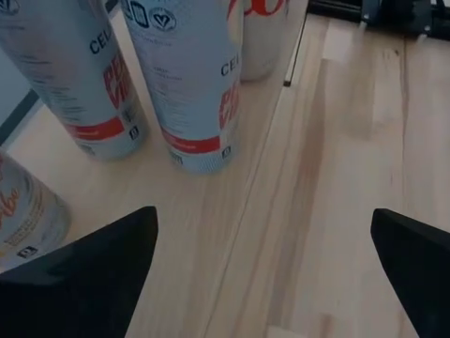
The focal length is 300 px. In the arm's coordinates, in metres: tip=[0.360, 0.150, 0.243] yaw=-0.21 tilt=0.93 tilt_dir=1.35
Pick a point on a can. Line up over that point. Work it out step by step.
Can: pixel (52, 34)
Where the gripper would land: (255, 320)
Gap right in the picture ~ -0.101 m
Gap up in the picture ~ 0.089 m
Picture right, in the arm's axes = (cos(yaw), sin(yaw)) = (cos(-0.21), sin(-0.21)) = (0.978, -0.208)
Picture up, in the arm's axes = (-sin(yaw), cos(yaw)) = (0.208, 0.978)
Move = gap right * picture right + gap up * picture up = -0.101 * (0.978, -0.208) + 0.089 * (0.208, 0.978) = (-0.080, 0.108) m
New position = tip + move = (0.360, 0.150) + (-0.080, 0.108) = (0.280, 0.258) m
Length of the move = sqrt((-0.080)**2 + 0.108**2) = 0.134 m
Lined up before moving (within 0.02 m)? 0.134 >= 0.02, so no
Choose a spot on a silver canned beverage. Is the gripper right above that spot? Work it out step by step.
Silver canned beverage: pixel (7, 221)
Where the gripper would land: (255, 320)
Gap right in the picture ~ -0.133 m
Gap up in the picture ~ 0.021 m
Picture right, in the arm's axes = (cos(yaw), sin(yaw)) = (cos(-0.21), sin(-0.21)) = (0.978, -0.208)
Picture up, in the arm's axes = (-sin(yaw), cos(yaw)) = (0.208, 0.978)
Move = gap right * picture right + gap up * picture up = -0.133 * (0.978, -0.208) + 0.021 * (0.208, 0.978) = (-0.126, 0.048) m
New position = tip + move = (0.360, 0.150) + (-0.126, 0.048) = (0.234, 0.198) m
Length of the move = sqrt((-0.126)**2 + 0.048**2) = 0.135 m
Lined up (within 0.02 m)? 0.135 >= 0.02, so no
